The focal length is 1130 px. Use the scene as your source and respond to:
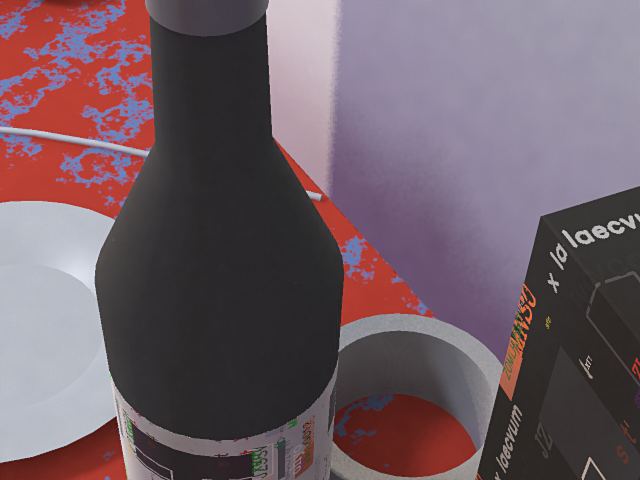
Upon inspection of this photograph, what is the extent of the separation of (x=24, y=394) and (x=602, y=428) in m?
0.294

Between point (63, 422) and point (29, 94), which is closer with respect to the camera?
point (63, 422)

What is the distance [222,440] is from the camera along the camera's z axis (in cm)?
34.5

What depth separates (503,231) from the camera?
1.025m

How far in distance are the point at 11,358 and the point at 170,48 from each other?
31.4 cm

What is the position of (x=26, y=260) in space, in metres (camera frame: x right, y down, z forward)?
(-0.153, 0.011, 0.588)

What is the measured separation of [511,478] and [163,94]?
0.699ft

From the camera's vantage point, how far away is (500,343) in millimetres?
1107

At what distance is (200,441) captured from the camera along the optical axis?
346 millimetres

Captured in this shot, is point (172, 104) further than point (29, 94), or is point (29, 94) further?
point (29, 94)

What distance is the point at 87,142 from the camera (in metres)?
0.655

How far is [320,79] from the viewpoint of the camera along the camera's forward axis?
1222mm

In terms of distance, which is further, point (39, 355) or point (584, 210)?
point (39, 355)

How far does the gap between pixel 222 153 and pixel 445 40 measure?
0.726 m

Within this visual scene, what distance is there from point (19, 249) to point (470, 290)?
612 millimetres

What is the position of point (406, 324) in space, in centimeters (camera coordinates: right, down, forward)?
(3.9, 3.8, 51.1)

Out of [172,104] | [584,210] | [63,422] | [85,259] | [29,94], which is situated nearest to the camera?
[172,104]

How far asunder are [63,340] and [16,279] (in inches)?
1.94

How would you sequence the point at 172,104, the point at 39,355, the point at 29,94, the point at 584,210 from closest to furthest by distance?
the point at 172,104 < the point at 584,210 < the point at 39,355 < the point at 29,94

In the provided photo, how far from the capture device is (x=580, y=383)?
0.347 m

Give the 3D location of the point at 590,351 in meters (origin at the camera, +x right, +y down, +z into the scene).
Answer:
(0.080, 0.033, 0.336)

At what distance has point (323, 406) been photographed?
36.5cm

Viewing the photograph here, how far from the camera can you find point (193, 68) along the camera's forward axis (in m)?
0.272
